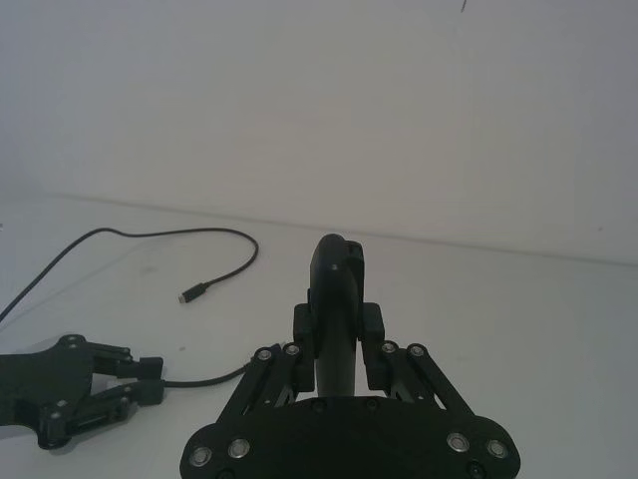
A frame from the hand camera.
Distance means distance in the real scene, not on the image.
The segment joining pixel (117, 217) and pixel (186, 147) has a length of 17.2cm.
Pixel (446, 83) has a depth from the camera of 54.1cm.
Pixel (117, 217) lies at roughly 67.9cm from the camera.
